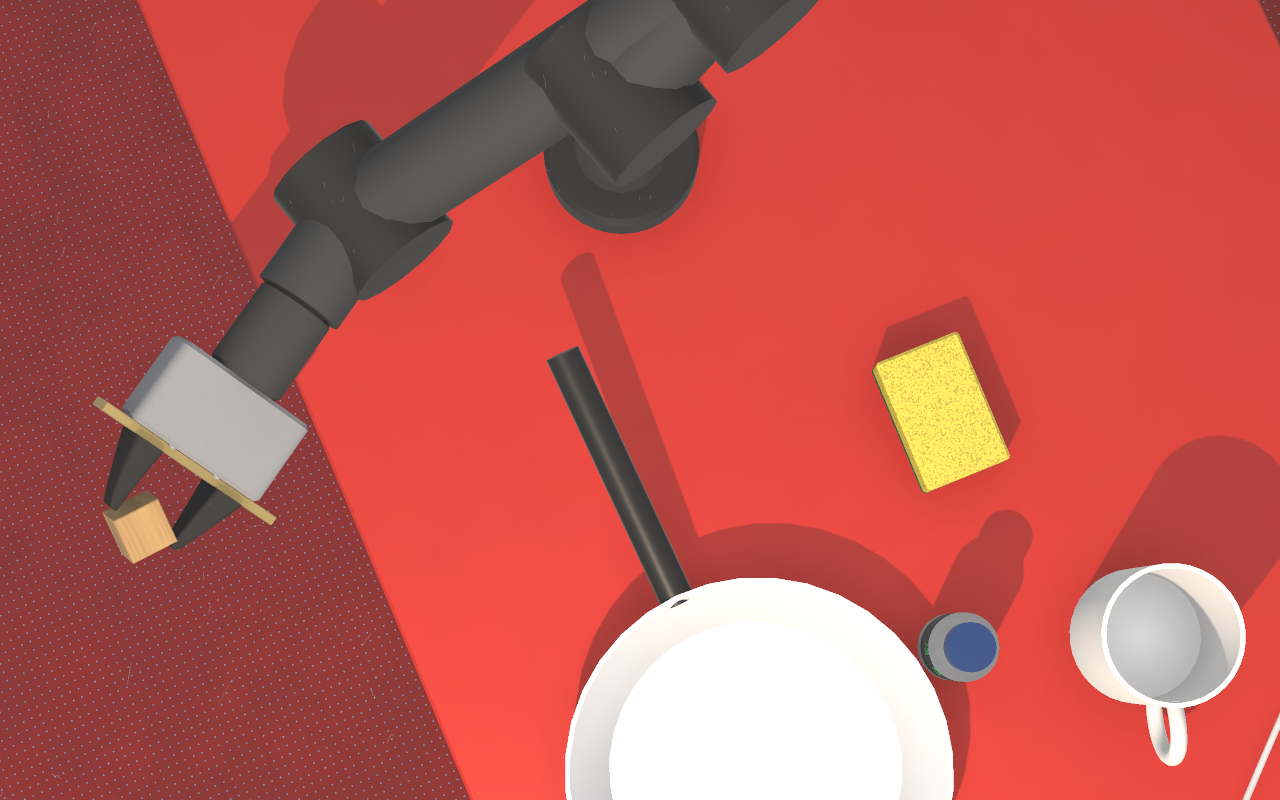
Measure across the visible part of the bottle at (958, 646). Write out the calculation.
True size ≈ 4.0 cm
Endpoints: (958, 613), (958, 680)
Size in pixels = 680 − 613 = 67 px
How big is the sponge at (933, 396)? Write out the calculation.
True size ≈ 8.7 cm
Endpoints: (913, 348), (966, 475)
Size in pixels = √((966 − 913)² + (475 − 348)²) = 138 px
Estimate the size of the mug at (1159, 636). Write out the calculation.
True size ≈ 9.7 cm
Endpoints: (1104, 577), (1213, 695)
Size in pixels = √((1213 − 1104)² + (695 − 577)²) = 161 px
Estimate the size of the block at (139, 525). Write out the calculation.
True size ≈ 3.6 cm
Endpoints: (127, 500), (153, 553)
Size in pixels = √((153 − 127)² + (553 − 500)²) = 59 px
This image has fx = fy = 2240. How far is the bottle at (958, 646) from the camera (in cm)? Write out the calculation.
Depth = focal length × true size ÷ size in pixels = 2240 × 4.0 ÷ 67 = 133.7 cm
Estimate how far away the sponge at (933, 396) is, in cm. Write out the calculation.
Depth = focal length × true size ÷ size in pixels = 2240 × 8.7 ÷ 138 = 141.2 cm
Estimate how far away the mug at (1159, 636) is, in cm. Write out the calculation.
Depth = focal length × true size ÷ size in pixels = 2240 × 9.7 ÷ 161 = 135.0 cm
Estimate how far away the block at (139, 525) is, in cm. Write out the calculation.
Depth = focal length × true size ÷ size in pixels = 2240 × 3.6 ÷ 59 = 136.7 cm
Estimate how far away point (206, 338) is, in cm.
214.4
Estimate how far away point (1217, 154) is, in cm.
147.0
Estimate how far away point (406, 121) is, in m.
1.472
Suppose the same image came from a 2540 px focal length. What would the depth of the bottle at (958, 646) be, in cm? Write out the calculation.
Depth = focal length × true size ÷ size in pixels = 2540 × 4.0 ÷ 67 = 151.6 cm
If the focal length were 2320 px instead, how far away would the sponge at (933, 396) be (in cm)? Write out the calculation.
Depth = focal length × true size ÷ size in pixels = 2320 × 8.7 ÷ 138 = 146.3 cm
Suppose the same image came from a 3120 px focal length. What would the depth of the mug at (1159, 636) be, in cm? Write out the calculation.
Depth = focal length × true size ÷ size in pixels = 3120 × 9.7 ÷ 161 = 188.0 cm
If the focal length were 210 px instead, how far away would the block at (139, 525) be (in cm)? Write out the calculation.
Depth = focal length × true size ÷ size in pixels = 210 × 3.6 ÷ 59 = 12.8 cm
